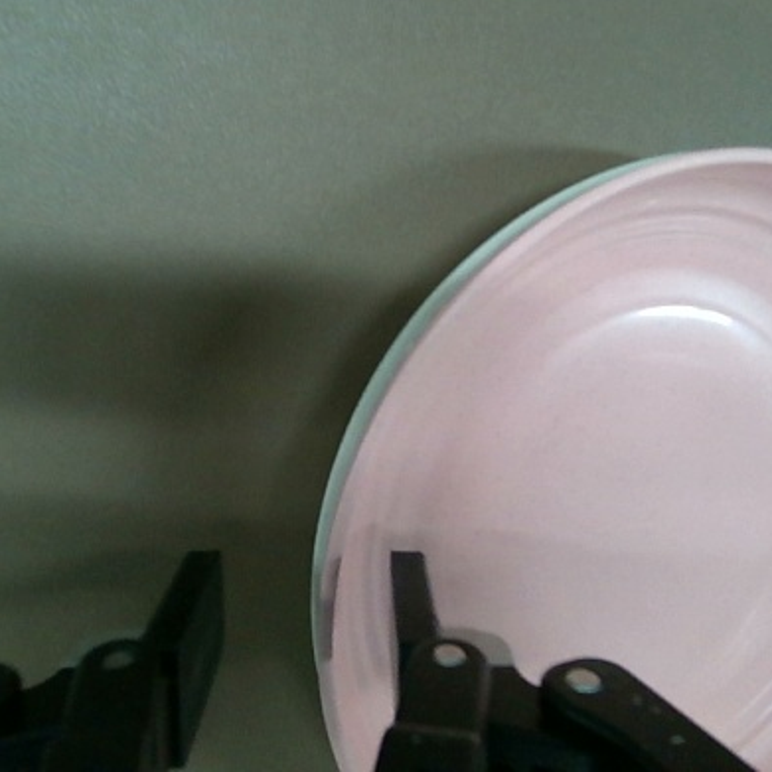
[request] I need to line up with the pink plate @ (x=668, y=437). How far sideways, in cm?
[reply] right: 9.0 centimeters
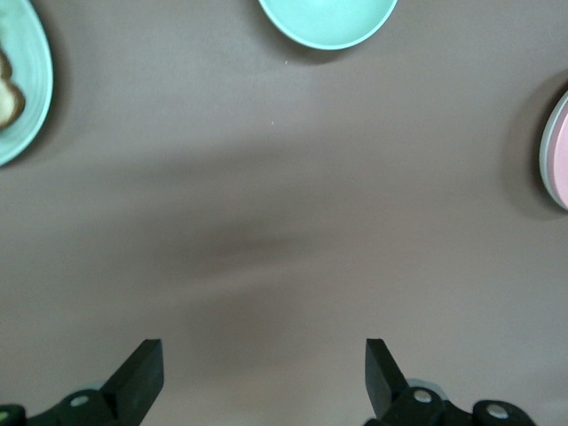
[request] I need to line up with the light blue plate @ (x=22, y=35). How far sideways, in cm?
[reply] left: 21.4 centimeters
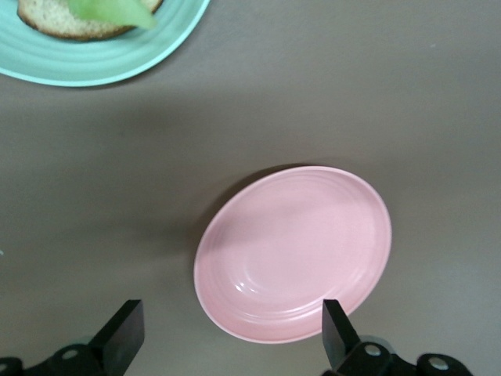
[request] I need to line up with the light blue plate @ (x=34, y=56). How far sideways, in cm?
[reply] left: 12.9 centimeters
